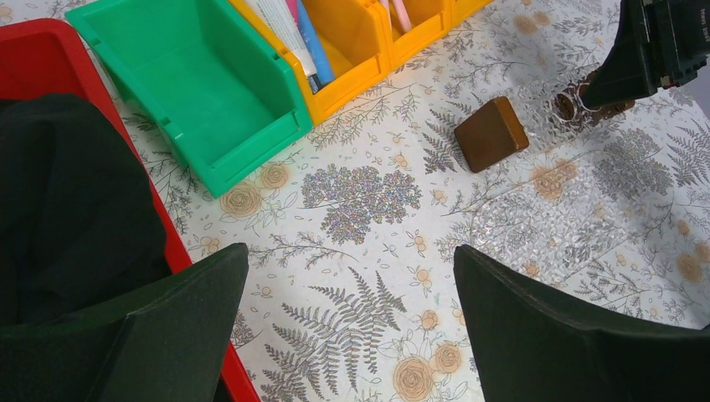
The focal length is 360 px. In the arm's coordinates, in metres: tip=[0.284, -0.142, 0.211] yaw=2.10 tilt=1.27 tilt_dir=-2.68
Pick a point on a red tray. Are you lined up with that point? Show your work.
Red tray: pixel (45, 62)
Going straight down, the gripper lands at: (304, 306)
Error right in the image ≈ -0.232 m
Error up in the image ≈ 0.181 m
Image right, in the arm's axes = (cos(yaw), sin(yaw)) = (cos(2.10), sin(2.10)) = (-0.505, 0.863)
Image up, in the arm's axes = (-sin(yaw), cos(yaw)) = (-0.863, -0.505)
Move = error right × image right + error up × image up = -0.232 × (-0.505, 0.863) + 0.181 × (-0.863, -0.505) = (-0.039, -0.292) m
Goal = tip + move = (0.284, -0.142) + (-0.039, -0.292) = (0.245, -0.434) m
Distance to move = √((-0.039)² + (-0.292)²) = 0.295 m
Lined up (within 0.02 m)? 0.295 ≥ 0.02, so no
